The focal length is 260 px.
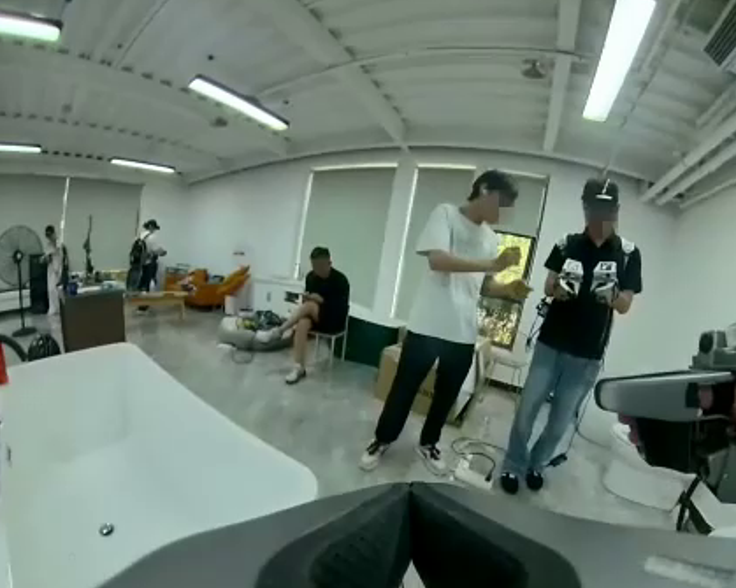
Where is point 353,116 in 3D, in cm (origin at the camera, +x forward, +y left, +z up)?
(310.9, 22.4, 217.9)

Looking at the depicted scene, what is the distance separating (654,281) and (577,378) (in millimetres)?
2284

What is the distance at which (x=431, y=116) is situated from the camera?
9.091 feet

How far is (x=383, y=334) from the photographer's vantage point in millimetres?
2892

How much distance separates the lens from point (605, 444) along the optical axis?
154.2 centimetres

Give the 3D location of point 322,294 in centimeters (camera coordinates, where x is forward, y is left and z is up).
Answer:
(257.3, 43.6, 0.5)

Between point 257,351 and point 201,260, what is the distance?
145.41 inches

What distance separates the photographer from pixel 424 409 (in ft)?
6.351

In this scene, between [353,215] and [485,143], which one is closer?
[485,143]

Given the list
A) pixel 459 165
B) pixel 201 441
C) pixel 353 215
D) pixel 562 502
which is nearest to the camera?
pixel 201 441

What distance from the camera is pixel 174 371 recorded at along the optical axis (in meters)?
2.230

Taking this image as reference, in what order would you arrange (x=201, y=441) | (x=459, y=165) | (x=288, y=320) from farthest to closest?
1. (x=459, y=165)
2. (x=288, y=320)
3. (x=201, y=441)

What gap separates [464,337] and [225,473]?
1081 mm

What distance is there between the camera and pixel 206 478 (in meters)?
0.491

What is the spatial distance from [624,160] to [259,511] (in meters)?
3.728

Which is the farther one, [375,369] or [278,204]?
[278,204]

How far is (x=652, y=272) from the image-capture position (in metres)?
1.947

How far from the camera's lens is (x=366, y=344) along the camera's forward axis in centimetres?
299.7

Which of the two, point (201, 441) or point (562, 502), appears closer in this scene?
point (201, 441)

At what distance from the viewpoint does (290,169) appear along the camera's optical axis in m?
4.438

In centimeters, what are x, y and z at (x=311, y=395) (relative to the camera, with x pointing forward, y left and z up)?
(211.6, 49.3, -83.7)

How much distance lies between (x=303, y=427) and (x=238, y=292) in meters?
3.454

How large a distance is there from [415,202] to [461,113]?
4.092 feet
